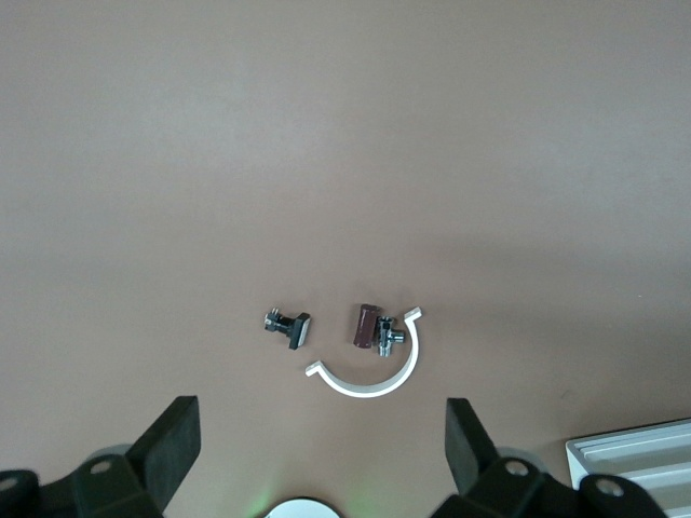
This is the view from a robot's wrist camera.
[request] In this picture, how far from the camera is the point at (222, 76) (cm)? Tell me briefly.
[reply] The distance between the lens and the point at (222, 76) is 57.9 centimetres.
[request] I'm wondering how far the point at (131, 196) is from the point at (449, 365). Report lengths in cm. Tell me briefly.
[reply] The straight-line distance between the point at (449, 365) and the point at (131, 196) is 54.7 centimetres.
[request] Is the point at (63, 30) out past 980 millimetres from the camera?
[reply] No.
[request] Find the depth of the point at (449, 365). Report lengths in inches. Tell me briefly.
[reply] The point at (449, 365) sits 25.6 inches from the camera.
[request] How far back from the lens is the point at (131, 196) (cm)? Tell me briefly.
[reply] From the lens, the point at (131, 196) is about 62.0 centimetres away.
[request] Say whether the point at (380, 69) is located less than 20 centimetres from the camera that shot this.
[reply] No.
